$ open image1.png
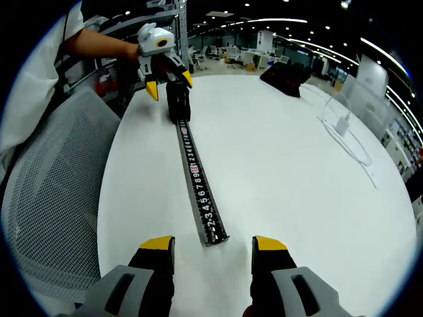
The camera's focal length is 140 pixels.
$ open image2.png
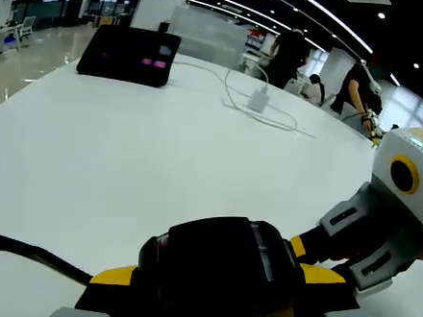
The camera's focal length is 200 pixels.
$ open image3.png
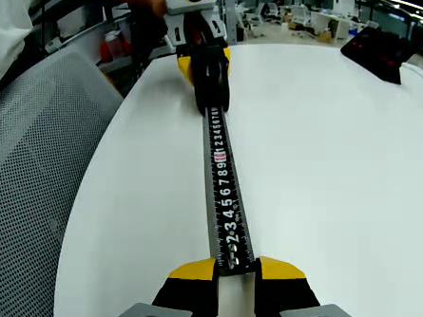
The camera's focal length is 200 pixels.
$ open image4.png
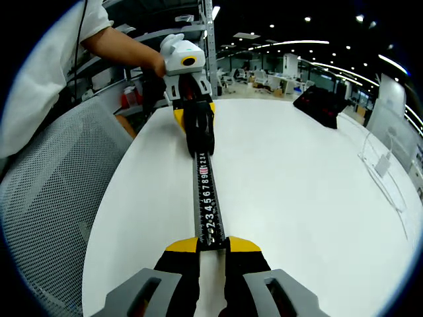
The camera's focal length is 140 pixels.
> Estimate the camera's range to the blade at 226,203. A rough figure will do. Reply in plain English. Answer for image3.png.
The blade at 226,203 is at a depth of 15 cm.
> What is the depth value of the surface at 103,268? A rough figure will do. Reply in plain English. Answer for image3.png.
The scene depth at the surface at 103,268 is 13 cm.
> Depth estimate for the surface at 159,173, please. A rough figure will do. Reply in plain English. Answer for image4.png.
The depth of the surface at 159,173 is 21 cm.
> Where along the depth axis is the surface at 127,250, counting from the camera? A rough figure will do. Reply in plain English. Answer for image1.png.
The surface at 127,250 is at a depth of 13 cm.
